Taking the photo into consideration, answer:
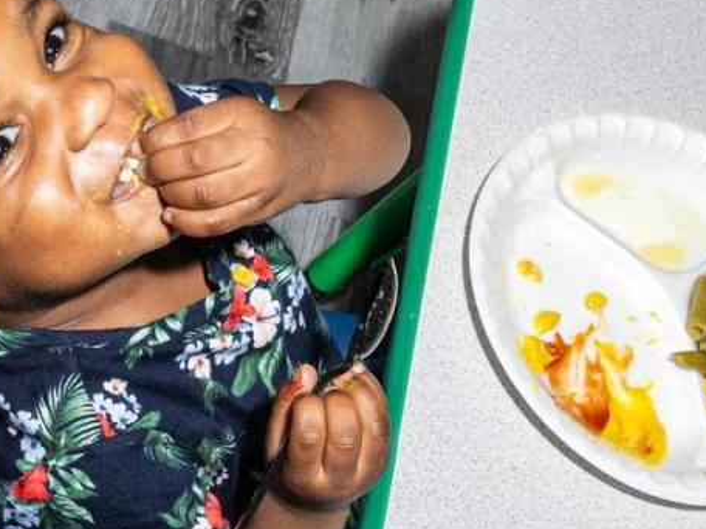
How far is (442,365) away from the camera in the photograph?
33.4 inches

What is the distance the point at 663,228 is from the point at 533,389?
0.21 meters

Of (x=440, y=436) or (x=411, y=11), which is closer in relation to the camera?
(x=440, y=436)

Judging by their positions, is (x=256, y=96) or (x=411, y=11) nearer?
(x=256, y=96)

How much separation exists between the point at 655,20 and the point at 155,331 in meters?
0.48

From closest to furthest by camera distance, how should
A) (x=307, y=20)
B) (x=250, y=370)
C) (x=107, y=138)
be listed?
1. (x=107, y=138)
2. (x=250, y=370)
3. (x=307, y=20)

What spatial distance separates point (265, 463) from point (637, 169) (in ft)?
1.25

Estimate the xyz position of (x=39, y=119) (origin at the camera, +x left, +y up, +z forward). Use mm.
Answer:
(206, 95, 749)

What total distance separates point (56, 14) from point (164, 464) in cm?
33

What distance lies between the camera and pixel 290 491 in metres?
0.80

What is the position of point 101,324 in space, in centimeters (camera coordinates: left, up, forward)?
(20, -5, 90)

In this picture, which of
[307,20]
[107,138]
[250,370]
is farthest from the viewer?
[307,20]

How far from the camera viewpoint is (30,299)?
0.81 meters

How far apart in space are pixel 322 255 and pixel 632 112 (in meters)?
0.43

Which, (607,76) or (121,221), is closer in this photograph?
(121,221)

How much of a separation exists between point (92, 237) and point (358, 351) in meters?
0.21

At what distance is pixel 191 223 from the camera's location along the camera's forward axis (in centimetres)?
80

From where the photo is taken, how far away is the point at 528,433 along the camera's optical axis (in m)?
0.85

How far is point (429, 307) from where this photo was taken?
861 millimetres

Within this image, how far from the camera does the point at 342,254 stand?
1.28 meters

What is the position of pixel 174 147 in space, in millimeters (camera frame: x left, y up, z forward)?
(122, 80, 789)

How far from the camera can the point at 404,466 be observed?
81cm

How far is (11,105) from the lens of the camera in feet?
2.42
